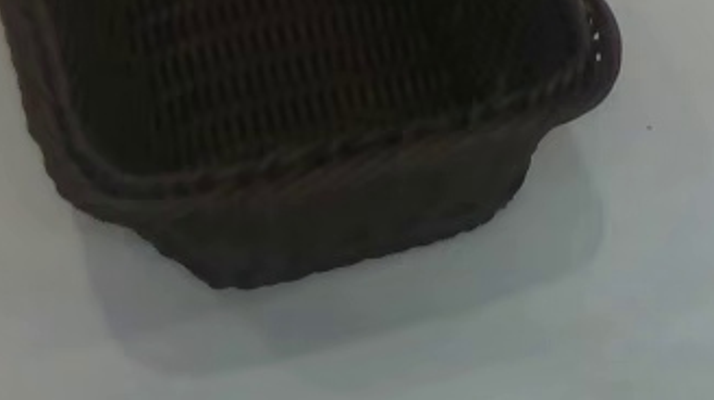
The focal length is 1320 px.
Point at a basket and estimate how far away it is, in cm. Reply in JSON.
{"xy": [288, 48], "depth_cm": 56.6}
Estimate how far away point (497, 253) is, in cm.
52.9
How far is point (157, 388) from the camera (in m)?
0.488
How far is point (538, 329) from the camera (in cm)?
51.1
